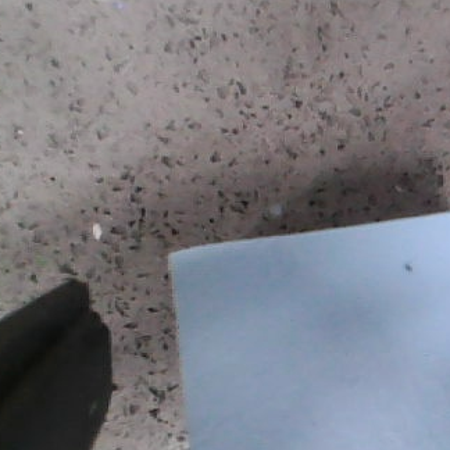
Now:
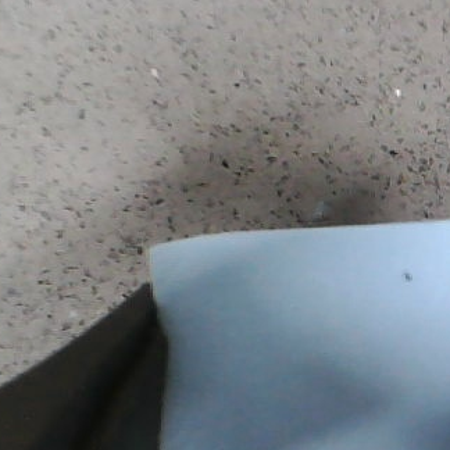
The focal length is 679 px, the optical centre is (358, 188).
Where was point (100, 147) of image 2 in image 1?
[404, 36]
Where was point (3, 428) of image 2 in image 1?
on the gripper
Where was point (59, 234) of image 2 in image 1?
[341, 142]
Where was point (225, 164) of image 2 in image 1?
out of view
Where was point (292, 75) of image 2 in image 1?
out of view
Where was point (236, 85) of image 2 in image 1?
out of view
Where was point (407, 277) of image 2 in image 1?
moved
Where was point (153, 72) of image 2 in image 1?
out of view
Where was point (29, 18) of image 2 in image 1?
out of view
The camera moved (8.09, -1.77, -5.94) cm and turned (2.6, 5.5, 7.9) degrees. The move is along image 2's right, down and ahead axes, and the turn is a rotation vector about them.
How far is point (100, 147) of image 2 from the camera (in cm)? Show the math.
Match in image 1: (404, 36)
Lens distortion: small
Corrected for the turn = (404, 36) rotated by (-2.6, -5.5, -7.9) degrees = (320, 68)
Disparity in x = 320 − 100 = 220 px
Pixels from centre = 320 − 358 = -38 px
Depth = (focal length × move right − pixels from centre × move ahead) ÷ disparity = (679 × 8.09 − (-38) × (-5.94)) ÷ 220 = (5493.11 − 225.72) ÷ 220 = 5267.39 ÷ 220 = 23.9 cm
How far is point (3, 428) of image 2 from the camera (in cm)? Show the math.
Match in image 1: it moves with the camera, so can't triangulate
Depth by eye ≈ 7.2 cm
